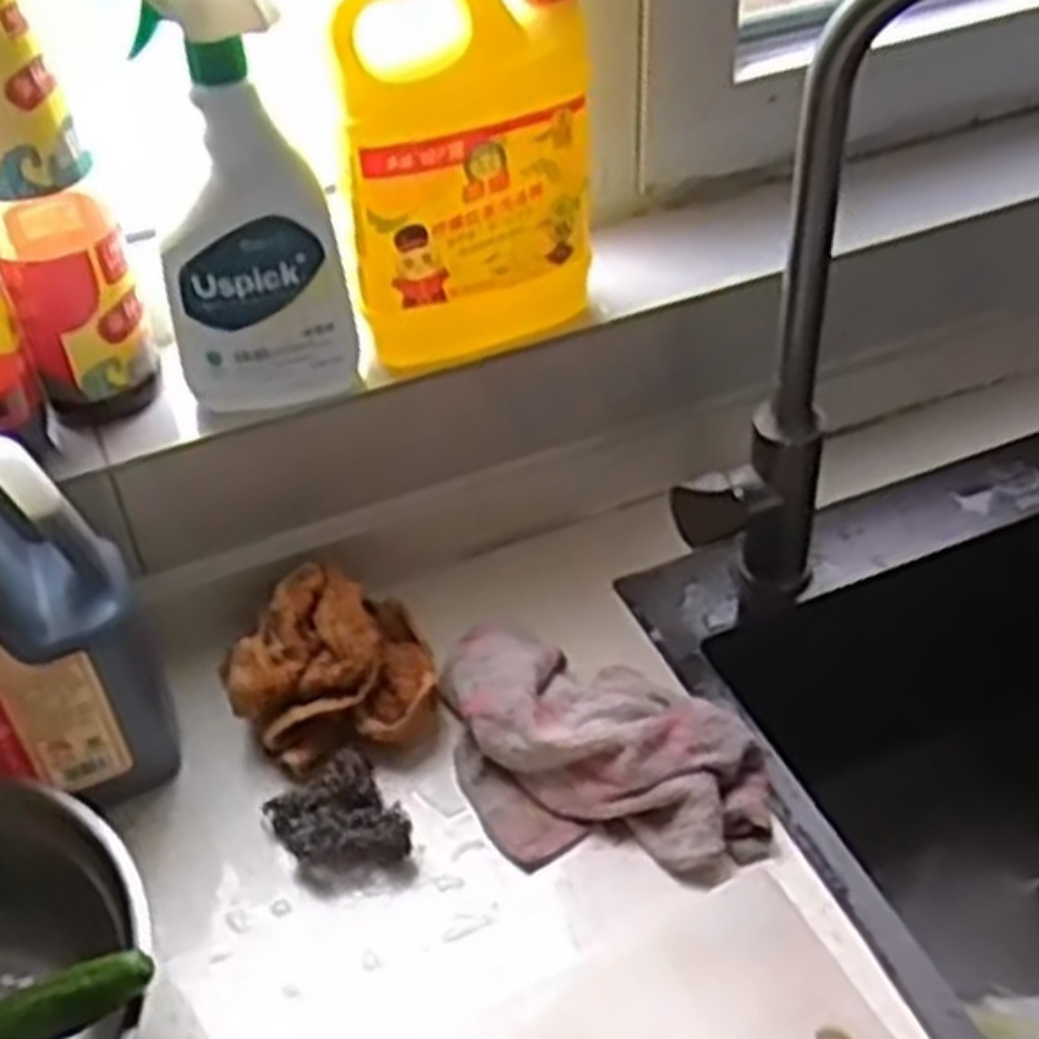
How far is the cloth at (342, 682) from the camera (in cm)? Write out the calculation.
Edge pixels: (281, 579), (411, 744)
Physical size ≈ 12.0 cm
Size in pixels = √((411 - 281)² + (744 - 579)²) = 210 px
Focal length ≈ 1310 px
Distance = focal length × physical size / size in pixels = 1310 × 12.0 / 210 = 74.9 cm
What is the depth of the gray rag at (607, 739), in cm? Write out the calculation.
Edge pixels: (455, 757), (765, 757)
Physical size ≈ 16.8 cm
Size in pixels = 765 - 455 = 310 px
Distance = focal length × physical size / size in pixels = 1310 × 16.8 / 310 = 71.0 cm
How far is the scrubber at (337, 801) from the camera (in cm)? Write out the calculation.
Edge pixels: (330, 756), (403, 862)
Physical size ≈ 6.8 cm
Size in pixels = √((403 - 330)² + (862 - 756)²) = 129 px
Distance = focal length × physical size / size in pixels = 1310 × 6.8 / 129 = 69.1 cm
